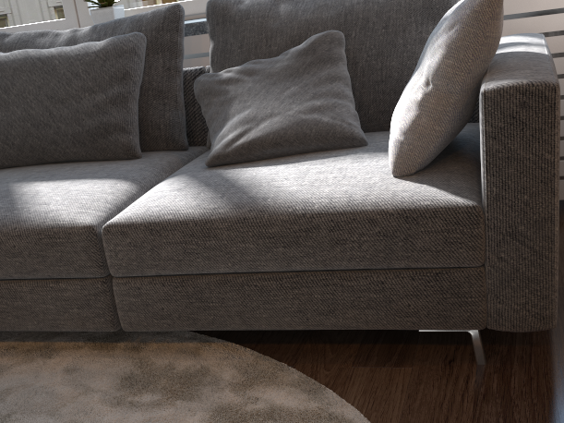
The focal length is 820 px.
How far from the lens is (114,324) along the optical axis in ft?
7.13

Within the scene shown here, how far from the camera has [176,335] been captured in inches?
91.4

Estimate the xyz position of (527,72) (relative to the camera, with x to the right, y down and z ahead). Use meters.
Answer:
(0.53, -0.30, 1.87)

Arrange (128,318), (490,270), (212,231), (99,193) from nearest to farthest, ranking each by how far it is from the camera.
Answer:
(490,270), (212,231), (128,318), (99,193)

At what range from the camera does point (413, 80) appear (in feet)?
6.93

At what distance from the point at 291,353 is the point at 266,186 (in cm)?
44

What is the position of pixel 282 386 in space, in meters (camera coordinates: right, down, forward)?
(0.00, 0.42, 1.95)

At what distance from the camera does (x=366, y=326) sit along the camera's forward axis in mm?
1986

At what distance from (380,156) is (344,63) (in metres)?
0.45

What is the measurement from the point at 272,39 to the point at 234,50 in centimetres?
14

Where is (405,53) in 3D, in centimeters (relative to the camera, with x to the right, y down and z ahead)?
(37, -47, 259)

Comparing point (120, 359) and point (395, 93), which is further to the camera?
point (395, 93)

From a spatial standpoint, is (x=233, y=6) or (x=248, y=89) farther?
(x=233, y=6)

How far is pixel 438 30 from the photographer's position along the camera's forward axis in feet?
6.83

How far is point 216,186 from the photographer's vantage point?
220 centimetres

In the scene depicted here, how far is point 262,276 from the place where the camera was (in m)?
2.02

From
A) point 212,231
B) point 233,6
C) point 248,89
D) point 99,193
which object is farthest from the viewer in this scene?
point 233,6

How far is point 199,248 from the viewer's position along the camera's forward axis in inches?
79.7

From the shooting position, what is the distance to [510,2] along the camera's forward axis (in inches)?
112

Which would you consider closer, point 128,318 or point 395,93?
point 128,318

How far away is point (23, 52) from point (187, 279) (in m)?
1.28

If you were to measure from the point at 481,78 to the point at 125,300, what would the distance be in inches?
41.2

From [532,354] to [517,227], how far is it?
0.36 metres
